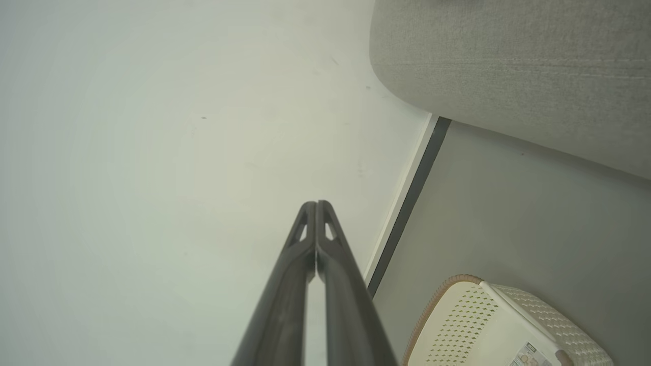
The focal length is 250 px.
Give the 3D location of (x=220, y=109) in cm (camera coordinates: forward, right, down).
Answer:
(50.7, -21.8, -19.4)

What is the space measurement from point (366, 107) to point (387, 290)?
526 millimetres

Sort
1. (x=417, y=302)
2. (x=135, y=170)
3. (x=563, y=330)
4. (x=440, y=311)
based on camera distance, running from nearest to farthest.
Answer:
1. (x=563, y=330)
2. (x=440, y=311)
3. (x=135, y=170)
4. (x=417, y=302)

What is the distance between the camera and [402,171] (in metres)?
0.670

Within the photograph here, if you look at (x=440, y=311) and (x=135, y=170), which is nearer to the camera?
(x=440, y=311)

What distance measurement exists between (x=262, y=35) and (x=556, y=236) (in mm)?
631

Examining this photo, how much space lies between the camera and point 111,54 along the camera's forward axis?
42.6cm

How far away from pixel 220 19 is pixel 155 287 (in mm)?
642

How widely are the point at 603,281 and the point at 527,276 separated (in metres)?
0.102

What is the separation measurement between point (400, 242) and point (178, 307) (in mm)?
652

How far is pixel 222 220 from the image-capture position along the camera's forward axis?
23.80 inches

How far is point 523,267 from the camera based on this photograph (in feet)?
1.398

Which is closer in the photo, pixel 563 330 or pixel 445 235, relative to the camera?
pixel 563 330

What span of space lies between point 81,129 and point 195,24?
0.300 metres

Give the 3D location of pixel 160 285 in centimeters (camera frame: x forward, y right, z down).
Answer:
(63.4, -43.3, 21.5)

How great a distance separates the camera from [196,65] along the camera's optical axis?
46.6 centimetres

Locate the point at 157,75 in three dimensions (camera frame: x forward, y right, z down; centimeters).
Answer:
(45.8, -32.1, -24.1)

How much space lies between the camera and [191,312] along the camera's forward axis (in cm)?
69.0

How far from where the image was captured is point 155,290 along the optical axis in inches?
25.05

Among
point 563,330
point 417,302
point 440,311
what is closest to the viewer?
point 563,330

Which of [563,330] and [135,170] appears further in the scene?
[135,170]

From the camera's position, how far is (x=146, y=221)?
0.561 m

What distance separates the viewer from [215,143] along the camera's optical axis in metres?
0.531
